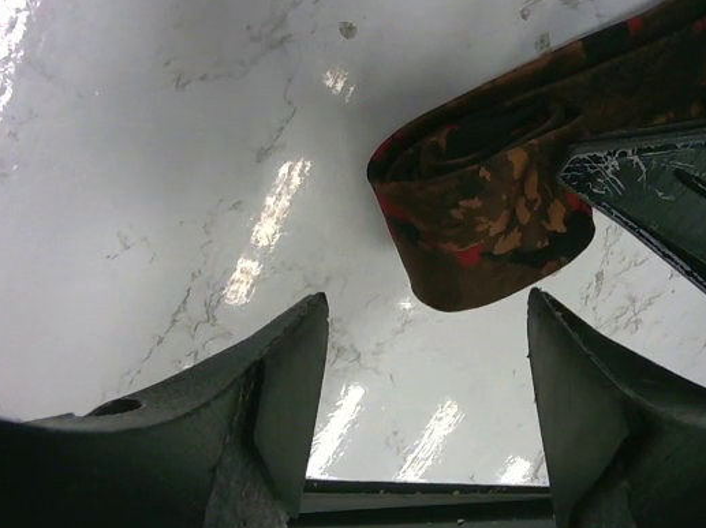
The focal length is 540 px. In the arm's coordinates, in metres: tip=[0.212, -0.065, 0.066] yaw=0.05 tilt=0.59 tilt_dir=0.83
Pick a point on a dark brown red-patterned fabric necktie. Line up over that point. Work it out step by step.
Dark brown red-patterned fabric necktie: at (484, 223)
Where the gripper would land: (358, 222)
Error right in the image ≈ 0.027 m
Error up in the image ≈ 0.013 m
Image right, in the arm's axes = (cos(yaw), sin(yaw)) = (cos(0.05), sin(0.05)) = (0.999, 0.050)
Image up, in the arm's axes = (-sin(yaw), cos(yaw)) = (-0.050, 0.999)
Move = error right * image right + error up * image up = 0.027 * (0.999, 0.050) + 0.013 * (-0.050, 0.999) = (0.026, 0.014) m
New position = tip + move = (0.212, -0.065) + (0.026, 0.014) = (0.238, -0.051) m
Distance to move = sqrt(0.026^2 + 0.014^2) = 0.030 m
Lined up before the move (within 0.02 m)? 0.030 >= 0.02, so no
